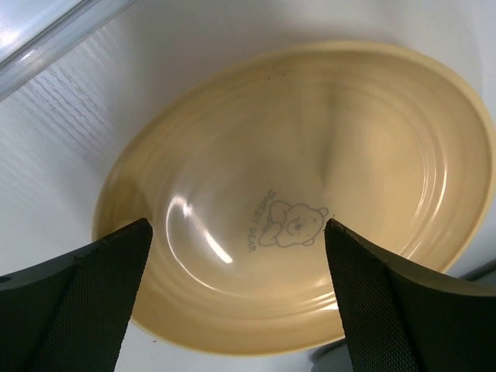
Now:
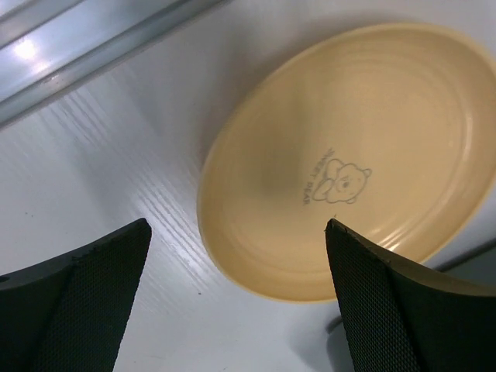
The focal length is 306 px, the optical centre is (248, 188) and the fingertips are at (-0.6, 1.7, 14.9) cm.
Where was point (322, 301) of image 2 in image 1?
[284, 352]
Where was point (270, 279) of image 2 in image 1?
[222, 331]
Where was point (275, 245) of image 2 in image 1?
[224, 293]
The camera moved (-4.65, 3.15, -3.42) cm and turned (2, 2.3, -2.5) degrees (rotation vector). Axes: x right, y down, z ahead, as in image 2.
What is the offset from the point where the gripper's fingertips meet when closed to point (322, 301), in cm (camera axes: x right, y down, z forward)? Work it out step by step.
In image 1: (284, 352)
Lens distortion: small
Corrected for the turn = (284, 352) rotated by (-2, -2.3, 2.5) degrees = (265, 367)
Parallax in y = 367 − 301 = 66 px
Pixels from centre = 367 − 188 = 179 px
Depth = (focal length × move down − pixels from centre × move ahead) / parallax = (306 × 3.15 − 179 × (-3.42)) / 66 = (963.9 − (-612.18)) / 66 = 1576.08 / 66 = 23.9 cm
Right of the camera = (x − centre x) × depth / focal length = (322 − 248) × 23.9 / 306 = 5.8 cm
Down from the camera = (y − centre y) × depth / focal length = (301 − 188) × 23.9 / 306 = 8.8 cm
Offset = (right, down, depth) − fingertips = (5.8, 8.8, 23.9) − (-0.6, 1.7, 14.9) = (6.4, 7.1, 9.0) cm
Between the fingers? no
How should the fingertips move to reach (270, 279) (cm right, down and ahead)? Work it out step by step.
In image 1: (222, 331)
Lens distortion: small
Corrected for the turn = (222, 331) rotated by (-2, -2.3, 2.5) degrees = (202, 343)
Parallax in x = 202 − 270 = -68 px
Pixels from centre = 202 − 248 = -46 px
Depth = (focal length × move right − pixels from centre × move ahead) / parallax = (306 × (-4.65) − (-46) × (-3.42)) / (-68) = (-1422.9 − 157.32) / (-68) = -1580.22 / (-68) = 23.2 cm
Right of the camera = (x − centre x) × depth / focal length = (270 − 248) × 23.2 / 306 = 1.7 cm
Down from the camera = (y − centre y) × depth / focal length = (279 − 188) × 23.2 / 306 = 6.9 cm
Offset = (right, down, depth) − fingertips = (1.7, 6.9, 23.2) − (-0.6, 1.7, 14.9) = (2.3, 5.2, 8.3) cm
Between the fingers? no
